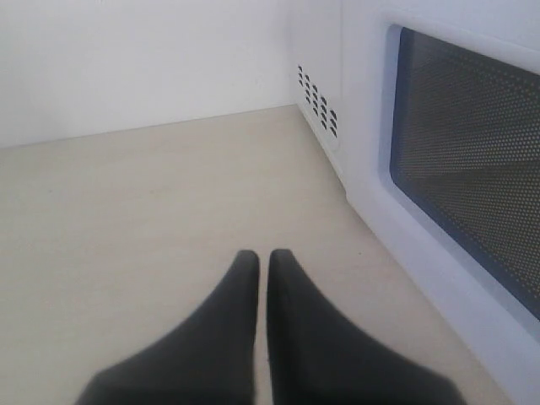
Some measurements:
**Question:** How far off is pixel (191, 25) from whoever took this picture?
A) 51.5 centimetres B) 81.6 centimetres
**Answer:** A) 51.5 centimetres

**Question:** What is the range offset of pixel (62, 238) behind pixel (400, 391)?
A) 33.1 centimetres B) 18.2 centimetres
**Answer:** A) 33.1 centimetres

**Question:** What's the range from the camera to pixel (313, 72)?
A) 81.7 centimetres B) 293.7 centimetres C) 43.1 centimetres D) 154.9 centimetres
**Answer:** C) 43.1 centimetres

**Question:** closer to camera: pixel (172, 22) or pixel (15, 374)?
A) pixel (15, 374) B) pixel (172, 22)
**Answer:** A) pixel (15, 374)

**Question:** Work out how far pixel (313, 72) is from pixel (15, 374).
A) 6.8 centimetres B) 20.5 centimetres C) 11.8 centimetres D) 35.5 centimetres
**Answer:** D) 35.5 centimetres

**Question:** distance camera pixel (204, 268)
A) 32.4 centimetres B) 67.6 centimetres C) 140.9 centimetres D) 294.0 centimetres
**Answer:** A) 32.4 centimetres

